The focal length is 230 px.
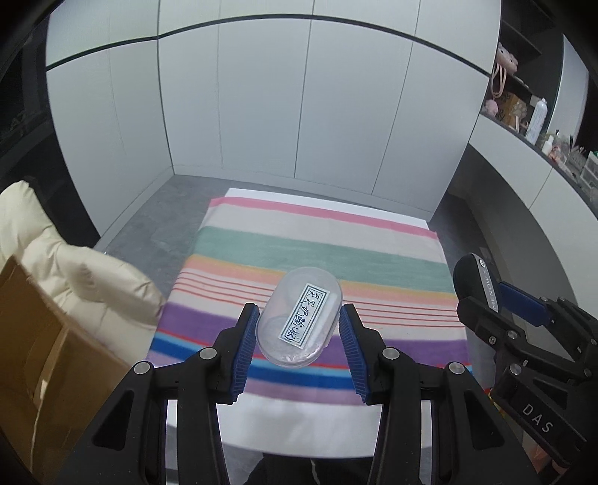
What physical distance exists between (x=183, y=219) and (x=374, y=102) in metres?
1.161

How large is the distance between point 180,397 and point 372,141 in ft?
4.091

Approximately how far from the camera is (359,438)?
0.766 ft

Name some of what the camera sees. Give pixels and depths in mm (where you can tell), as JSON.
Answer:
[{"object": "open cardboard box", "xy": [34, 336]}, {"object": "cream padded jacket", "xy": [56, 254]}, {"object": "clear oval plastic case", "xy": [299, 321]}, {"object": "shelf", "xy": [528, 141]}, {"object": "striped cloth", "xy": [336, 239], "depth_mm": 483}, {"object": "puff", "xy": [473, 278], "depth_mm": 125}]

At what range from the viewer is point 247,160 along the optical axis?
50.49 inches

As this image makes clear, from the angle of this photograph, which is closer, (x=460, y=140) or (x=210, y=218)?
(x=210, y=218)

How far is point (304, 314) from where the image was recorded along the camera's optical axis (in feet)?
0.386

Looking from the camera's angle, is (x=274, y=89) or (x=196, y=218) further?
(x=196, y=218)

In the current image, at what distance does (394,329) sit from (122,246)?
1.280m

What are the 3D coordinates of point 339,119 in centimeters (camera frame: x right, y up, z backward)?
(21.3, 66.5, -100.1)

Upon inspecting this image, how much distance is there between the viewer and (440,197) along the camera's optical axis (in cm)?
117.4

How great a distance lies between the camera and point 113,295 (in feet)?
1.023

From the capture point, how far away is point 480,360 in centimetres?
72.4

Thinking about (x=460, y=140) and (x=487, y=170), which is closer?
(x=460, y=140)

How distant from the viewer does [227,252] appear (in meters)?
0.430

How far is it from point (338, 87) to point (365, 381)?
1170 mm

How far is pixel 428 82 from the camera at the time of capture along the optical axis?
0.729m

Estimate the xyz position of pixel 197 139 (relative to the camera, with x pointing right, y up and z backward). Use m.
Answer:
(-0.623, 0.705, -1.219)
